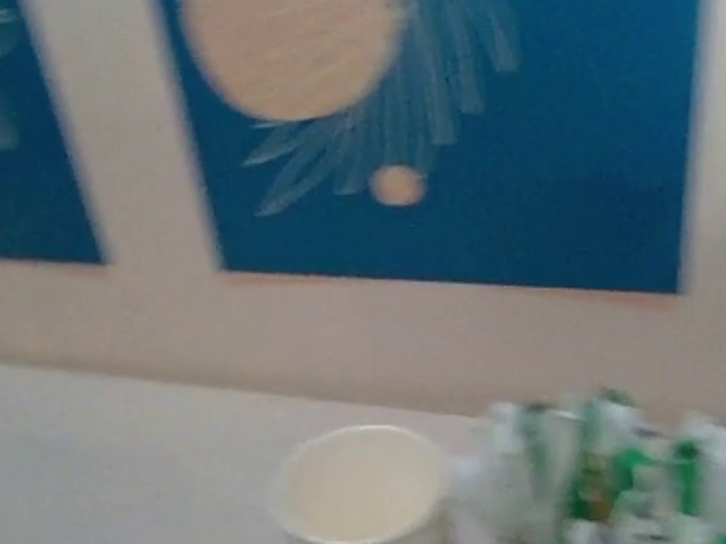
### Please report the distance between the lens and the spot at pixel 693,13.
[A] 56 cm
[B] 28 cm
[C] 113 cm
[A] 56 cm

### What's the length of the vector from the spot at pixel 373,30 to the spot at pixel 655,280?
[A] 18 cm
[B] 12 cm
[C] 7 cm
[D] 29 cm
[D] 29 cm

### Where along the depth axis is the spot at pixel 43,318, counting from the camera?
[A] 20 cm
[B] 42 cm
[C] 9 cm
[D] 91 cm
[D] 91 cm

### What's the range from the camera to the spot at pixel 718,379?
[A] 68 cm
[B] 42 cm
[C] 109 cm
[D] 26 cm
[A] 68 cm

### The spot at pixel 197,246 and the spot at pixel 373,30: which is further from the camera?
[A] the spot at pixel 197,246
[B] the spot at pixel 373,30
[A] the spot at pixel 197,246

